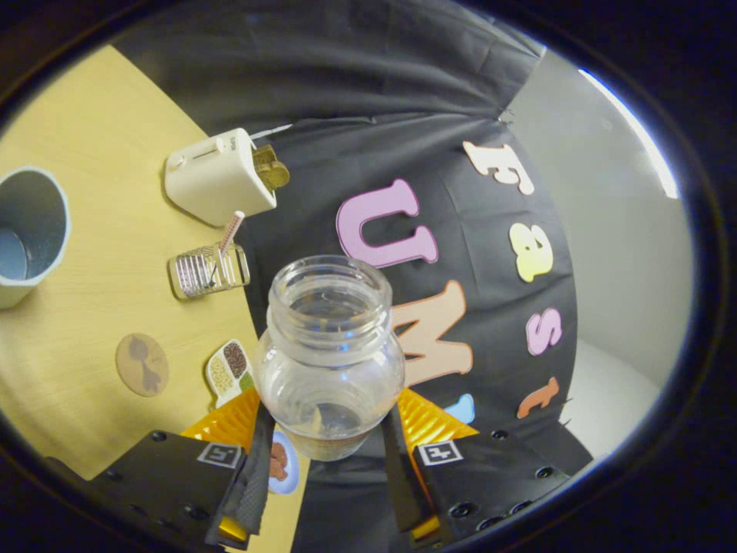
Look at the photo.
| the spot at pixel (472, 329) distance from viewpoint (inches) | 31 |
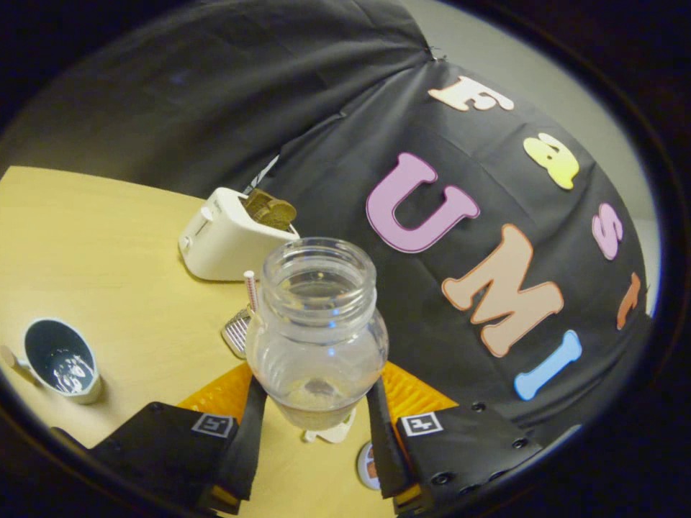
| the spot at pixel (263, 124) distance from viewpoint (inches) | 27 |
